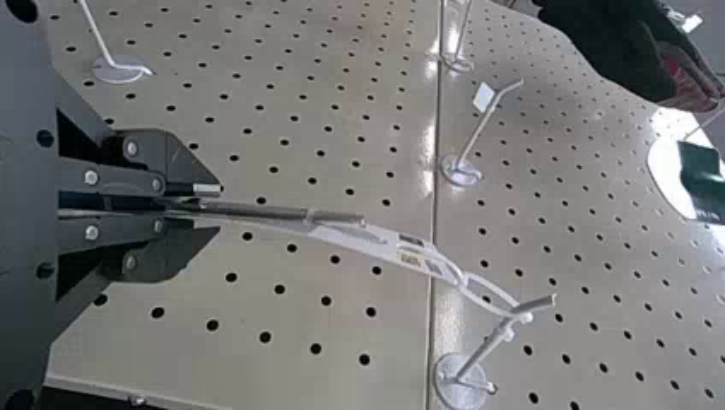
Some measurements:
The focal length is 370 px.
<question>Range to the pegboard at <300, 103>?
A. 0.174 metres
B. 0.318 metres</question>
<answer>B.</answer>
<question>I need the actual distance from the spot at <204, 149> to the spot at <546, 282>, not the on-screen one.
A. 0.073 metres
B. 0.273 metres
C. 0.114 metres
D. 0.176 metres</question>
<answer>B.</answer>
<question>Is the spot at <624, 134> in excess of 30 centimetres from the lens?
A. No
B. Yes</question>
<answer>B.</answer>
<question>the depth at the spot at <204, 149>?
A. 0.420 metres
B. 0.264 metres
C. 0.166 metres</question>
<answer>B.</answer>
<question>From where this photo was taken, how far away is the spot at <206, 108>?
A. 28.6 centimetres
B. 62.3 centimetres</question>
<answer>A.</answer>
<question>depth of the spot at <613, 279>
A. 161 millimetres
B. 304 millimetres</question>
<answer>B.</answer>
